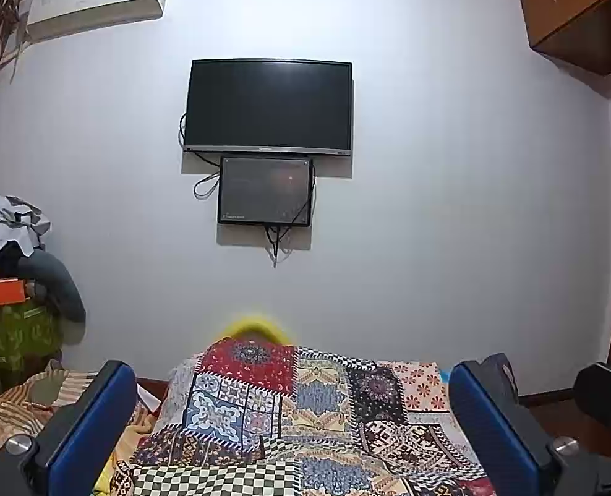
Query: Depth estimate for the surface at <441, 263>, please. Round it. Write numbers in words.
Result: one hundred seventy-two centimetres
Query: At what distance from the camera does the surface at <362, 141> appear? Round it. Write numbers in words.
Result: one hundred sixty-seven centimetres
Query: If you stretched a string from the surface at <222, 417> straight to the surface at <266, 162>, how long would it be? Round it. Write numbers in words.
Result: one hundred eleven centimetres
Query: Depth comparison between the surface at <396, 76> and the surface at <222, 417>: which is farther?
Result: the surface at <396, 76>
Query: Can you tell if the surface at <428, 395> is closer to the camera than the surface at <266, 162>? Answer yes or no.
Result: yes
